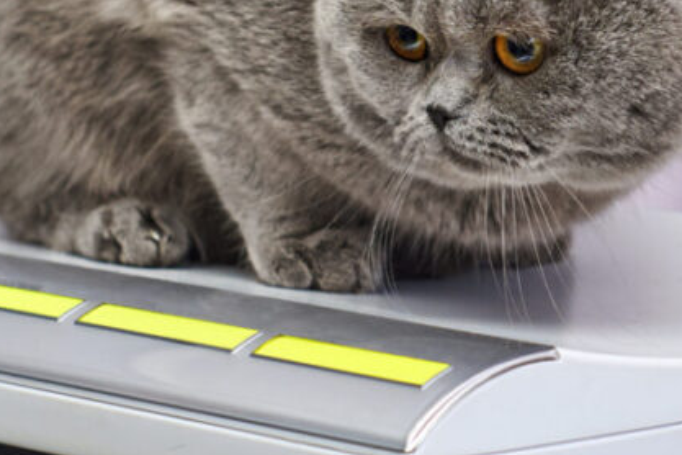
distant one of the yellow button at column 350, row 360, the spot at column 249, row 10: The spot at column 249, row 10.
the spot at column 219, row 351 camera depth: 78.7 centimetres.
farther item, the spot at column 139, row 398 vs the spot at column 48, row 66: The spot at column 48, row 66.
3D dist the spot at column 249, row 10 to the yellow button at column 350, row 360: 17.3 centimetres.
